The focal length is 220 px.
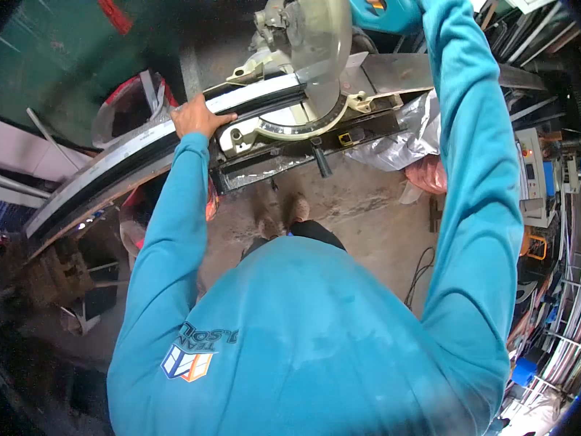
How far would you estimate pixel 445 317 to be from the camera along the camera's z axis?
181 mm

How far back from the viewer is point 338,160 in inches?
54.92

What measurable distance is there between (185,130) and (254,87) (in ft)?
0.626

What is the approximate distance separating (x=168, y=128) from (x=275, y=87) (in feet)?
0.885

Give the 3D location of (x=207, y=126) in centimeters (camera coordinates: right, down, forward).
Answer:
(-17.9, -19.6, 42.8)

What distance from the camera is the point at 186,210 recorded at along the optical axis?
334 mm

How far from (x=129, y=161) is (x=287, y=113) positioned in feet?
1.486

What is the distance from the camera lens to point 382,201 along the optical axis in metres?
1.402

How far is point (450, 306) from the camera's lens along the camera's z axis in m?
0.178

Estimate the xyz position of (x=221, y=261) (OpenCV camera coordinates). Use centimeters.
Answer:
(-46.9, 30.0, 145.3)

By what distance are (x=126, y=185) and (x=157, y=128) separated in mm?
192

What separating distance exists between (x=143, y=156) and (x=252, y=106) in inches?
12.63

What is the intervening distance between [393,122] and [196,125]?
0.636 m

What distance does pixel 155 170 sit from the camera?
1.621 feet

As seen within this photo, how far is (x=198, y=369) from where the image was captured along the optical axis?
0.530ft

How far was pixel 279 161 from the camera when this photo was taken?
2.116 ft

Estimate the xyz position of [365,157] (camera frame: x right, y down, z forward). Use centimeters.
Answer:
(43.7, -34.7, 121.1)

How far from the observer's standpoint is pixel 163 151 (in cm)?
49.0
